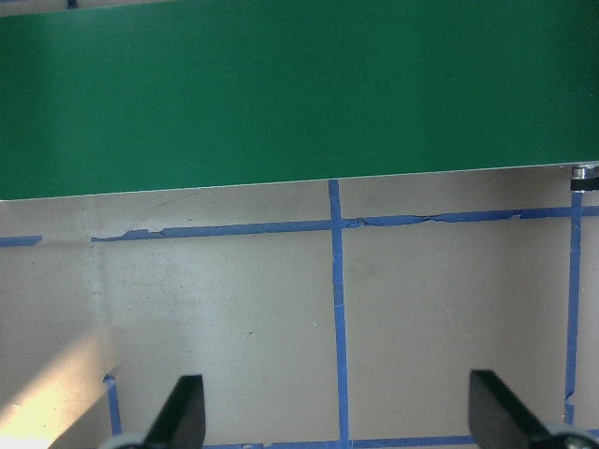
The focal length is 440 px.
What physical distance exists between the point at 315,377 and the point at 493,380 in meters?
0.345

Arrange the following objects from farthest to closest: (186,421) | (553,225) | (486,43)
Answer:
(553,225) → (486,43) → (186,421)

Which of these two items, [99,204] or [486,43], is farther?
[99,204]

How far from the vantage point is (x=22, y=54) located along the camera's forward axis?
1.159ft

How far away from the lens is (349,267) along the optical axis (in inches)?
17.40

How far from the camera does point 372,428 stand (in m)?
0.464

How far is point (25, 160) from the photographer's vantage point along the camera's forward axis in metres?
0.362

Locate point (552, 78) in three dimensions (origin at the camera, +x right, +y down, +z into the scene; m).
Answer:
(0.200, -0.117, 0.345)

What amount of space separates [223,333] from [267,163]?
198mm

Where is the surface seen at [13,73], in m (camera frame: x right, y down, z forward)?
(-0.236, -0.124, 0.355)

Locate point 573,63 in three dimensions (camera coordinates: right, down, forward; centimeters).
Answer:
(21.6, -12.8, 34.4)

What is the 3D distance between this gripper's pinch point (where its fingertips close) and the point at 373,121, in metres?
0.243

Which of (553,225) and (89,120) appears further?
(553,225)

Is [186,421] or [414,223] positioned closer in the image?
[186,421]

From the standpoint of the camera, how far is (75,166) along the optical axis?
1.189ft

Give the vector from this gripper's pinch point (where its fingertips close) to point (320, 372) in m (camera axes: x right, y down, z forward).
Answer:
(0.008, 0.098, 0.297)

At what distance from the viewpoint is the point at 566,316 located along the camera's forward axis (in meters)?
0.443

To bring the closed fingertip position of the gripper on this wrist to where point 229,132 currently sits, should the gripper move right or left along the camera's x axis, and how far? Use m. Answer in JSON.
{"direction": "left", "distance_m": 0.070}

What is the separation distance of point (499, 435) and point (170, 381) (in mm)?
407

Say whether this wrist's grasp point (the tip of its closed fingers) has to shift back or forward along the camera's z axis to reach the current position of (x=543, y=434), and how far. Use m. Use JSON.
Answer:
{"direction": "back", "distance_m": 0.050}

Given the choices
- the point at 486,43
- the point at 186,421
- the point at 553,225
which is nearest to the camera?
the point at 186,421

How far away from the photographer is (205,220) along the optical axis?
0.439 meters

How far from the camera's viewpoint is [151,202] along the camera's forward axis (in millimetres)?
438

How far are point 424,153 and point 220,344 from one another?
0.280 metres

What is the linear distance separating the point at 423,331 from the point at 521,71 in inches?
10.20

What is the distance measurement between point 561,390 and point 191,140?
446 millimetres

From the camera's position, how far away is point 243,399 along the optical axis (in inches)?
18.25
